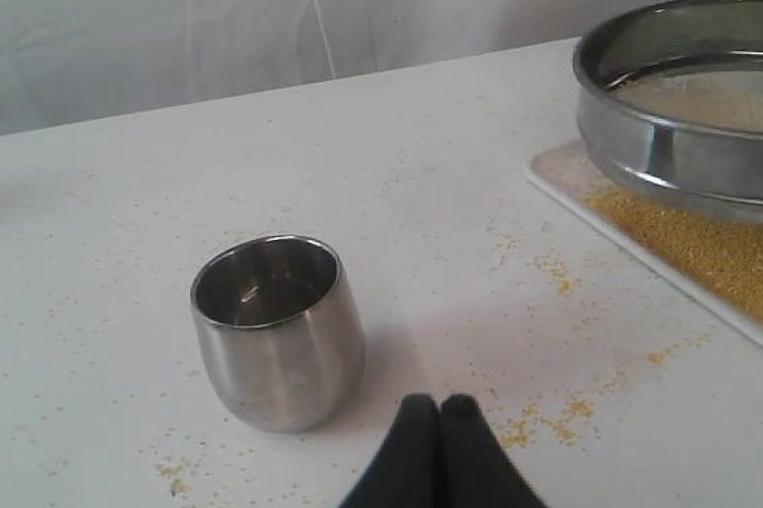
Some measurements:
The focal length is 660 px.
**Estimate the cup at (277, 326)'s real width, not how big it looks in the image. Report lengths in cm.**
6.8 cm or so.

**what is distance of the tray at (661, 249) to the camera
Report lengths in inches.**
The depth is 16.2 in.

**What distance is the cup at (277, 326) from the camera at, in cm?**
Somewhere near 26.3 cm.

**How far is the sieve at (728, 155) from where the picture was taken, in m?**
About 0.316 m from the camera.

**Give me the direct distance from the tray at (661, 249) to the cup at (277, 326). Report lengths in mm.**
Close to 255 mm.

